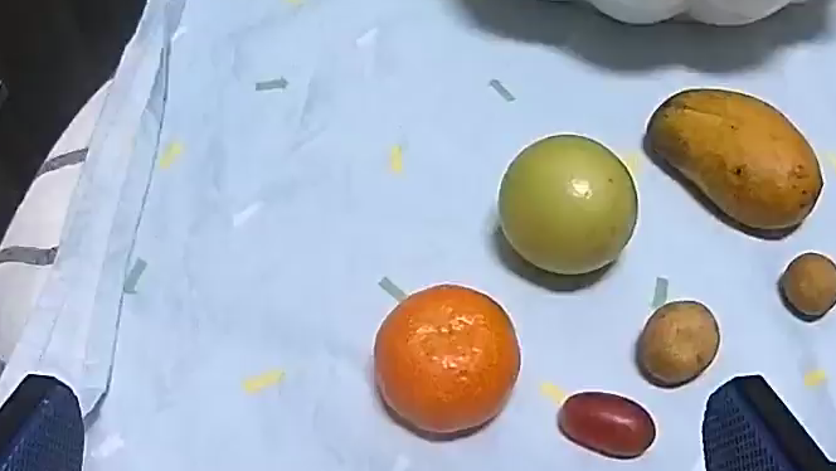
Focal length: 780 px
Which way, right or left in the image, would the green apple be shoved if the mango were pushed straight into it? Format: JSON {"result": "left"}
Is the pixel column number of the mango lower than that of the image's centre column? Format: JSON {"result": "no"}
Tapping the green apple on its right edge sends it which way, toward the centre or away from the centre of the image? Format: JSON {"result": "toward the centre"}
